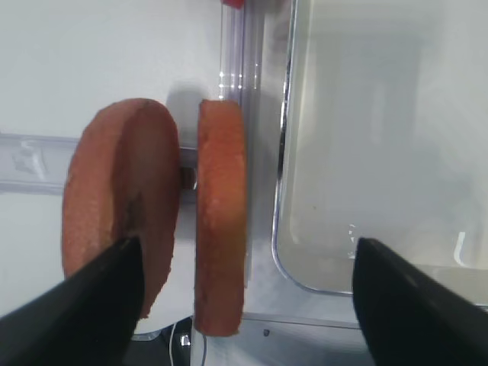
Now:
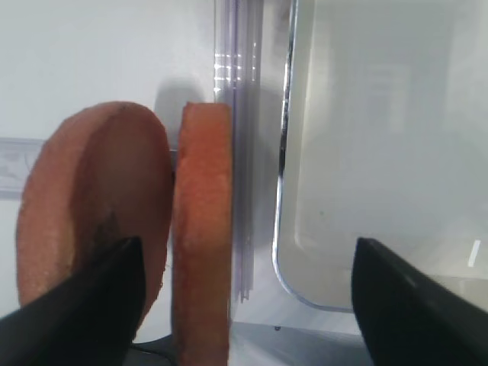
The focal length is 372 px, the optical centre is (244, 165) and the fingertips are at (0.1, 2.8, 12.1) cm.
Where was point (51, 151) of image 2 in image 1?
[92, 134]
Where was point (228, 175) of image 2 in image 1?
[244, 156]
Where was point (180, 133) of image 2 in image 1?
[200, 123]
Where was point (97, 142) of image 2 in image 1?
[128, 130]
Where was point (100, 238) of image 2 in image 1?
[131, 212]
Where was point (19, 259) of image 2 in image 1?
[65, 225]
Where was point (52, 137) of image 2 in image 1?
[90, 124]
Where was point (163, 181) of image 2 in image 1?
[174, 174]
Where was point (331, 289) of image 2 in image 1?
[324, 276]
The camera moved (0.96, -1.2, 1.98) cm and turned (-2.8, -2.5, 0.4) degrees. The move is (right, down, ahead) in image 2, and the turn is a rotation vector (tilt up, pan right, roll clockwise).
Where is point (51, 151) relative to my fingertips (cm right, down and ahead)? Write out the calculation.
Same point in image 1: (92, 134)
Lens distortion: small
With the camera's turn undone = (92, 134) rotated by (2.8, 2.5, -0.4) degrees = (110, 117)
Shift in x = 110 - 51 = 59 px
Pixels from centre = 110 - 244 = -134 px
Depth = (focal length * move right - pixels from centre * move ahead) / shift = (372 * 0.96 - (-134) * 1.98) / 59 = (357.12 - (-265.32)) / 59 = 622.44 / 59 = 10.5 cm
Right of the camera = (x - centre x) * depth / focal length = (51 - 244) * 10.5 / 372 = -5.4 cm
Down from the camera = (y - centre y) * depth / focal length = (151 - 165) * 10.5 / 372 = -0.4 cm
Offset = (right, down, depth) - fingertips = (-5.4, -0.4, 10.5) - (0.1, 2.8, 12.1) = (-5.5, -3.2, -1.6) cm
Between the fingers? no
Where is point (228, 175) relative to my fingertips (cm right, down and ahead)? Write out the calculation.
Same point in image 1: (244, 156)
Lens distortion: small
With the camera's turn undone = (244, 156) rotated by (2.8, 2.5, -0.4) degrees = (260, 138)
Shift in y = 138 - 175 = -37 px
Pixels from centre = 138 - 165 = -27 px
Depth = (focal length * move down - pixels from centre * move ahead) / shift = (372 * (-1.2) - (-27) * 1.98) / (-37) = (-446.4 - (-53.46)) / (-37) = -392.94 / (-37) = 10.6 cm
Right of the camera = (x - centre x) * depth / focal length = (228 - 244) * 10.6 / 372 = -0.5 cm
Down from the camera = (y - centre y) * depth / focal length = (175 - 165) * 10.6 / 372 = 0.3 cm
Offset = (right, down, depth) - fingertips = (-0.5, 0.3, 10.6) - (0.1, 2.8, 12.1) = (-0.6, -2.5, -1.5) cm
Between the fingers? no
